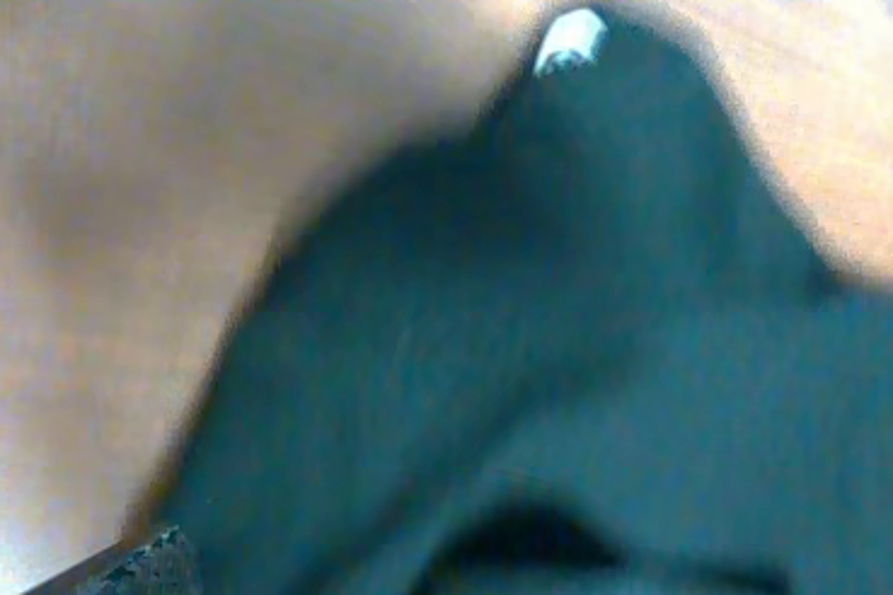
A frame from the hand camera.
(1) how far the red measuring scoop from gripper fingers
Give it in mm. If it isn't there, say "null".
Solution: null
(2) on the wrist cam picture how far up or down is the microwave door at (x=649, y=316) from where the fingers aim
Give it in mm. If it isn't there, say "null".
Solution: null
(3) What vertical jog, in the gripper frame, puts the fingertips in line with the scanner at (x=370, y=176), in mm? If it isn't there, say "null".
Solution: null
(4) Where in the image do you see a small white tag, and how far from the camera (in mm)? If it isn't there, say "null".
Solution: (x=569, y=44), 249 millimeters
